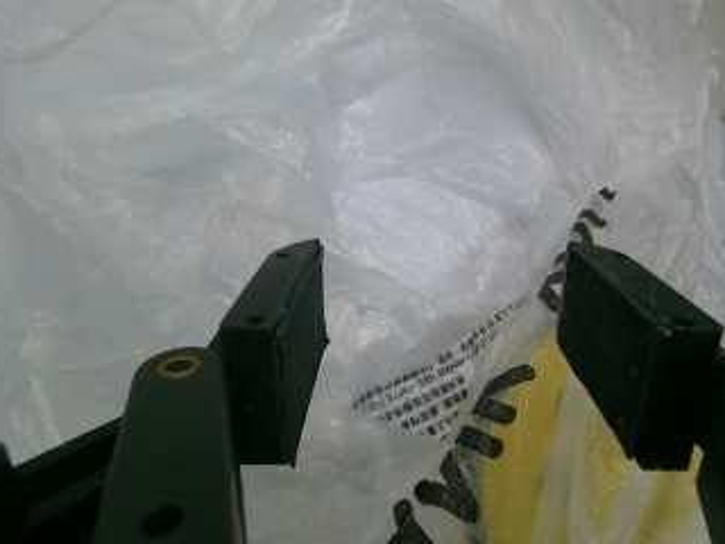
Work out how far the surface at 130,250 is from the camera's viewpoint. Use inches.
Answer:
Close to 7.2in.
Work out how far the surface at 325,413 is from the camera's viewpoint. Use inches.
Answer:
Close to 6.3in.
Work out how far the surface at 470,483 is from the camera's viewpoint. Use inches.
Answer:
Close to 5.3in.
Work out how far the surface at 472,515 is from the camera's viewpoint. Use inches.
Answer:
Close to 5.2in.
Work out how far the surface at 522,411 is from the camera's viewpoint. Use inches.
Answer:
Close to 5.6in.
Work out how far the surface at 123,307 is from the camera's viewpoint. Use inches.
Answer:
Close to 6.9in.
